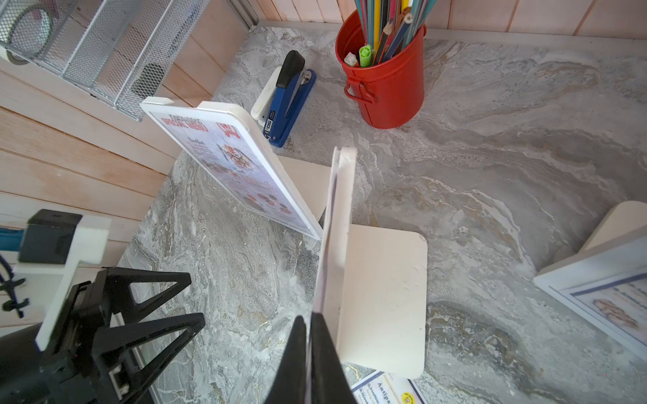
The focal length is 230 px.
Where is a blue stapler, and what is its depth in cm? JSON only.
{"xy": [295, 81], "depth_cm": 40.4}
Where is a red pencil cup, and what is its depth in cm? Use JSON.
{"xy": [387, 86], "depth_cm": 26.3}
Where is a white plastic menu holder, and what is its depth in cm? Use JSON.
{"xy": [279, 186], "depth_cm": 23.3}
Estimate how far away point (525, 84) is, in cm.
27.1
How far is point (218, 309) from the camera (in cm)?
39.2
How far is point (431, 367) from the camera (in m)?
0.24
